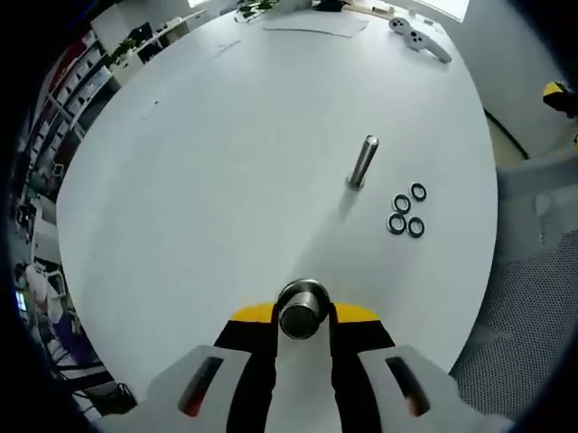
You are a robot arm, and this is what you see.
**Taking depth into account, what's the distance between the spot at (385, 116) and the spot at (392, 68) in cm? Number only.**
15.8

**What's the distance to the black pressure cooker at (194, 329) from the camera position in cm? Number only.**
no black pressure cooker in this image

**Of the spot at (282, 345) and the spot at (267, 198), which is a longer way from the camera?**
spot at (267, 198)

**At which pixel can you see a threaded stud, and how far away, in cm?**
(363, 162), 12.9 centimetres

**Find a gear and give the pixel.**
not in view

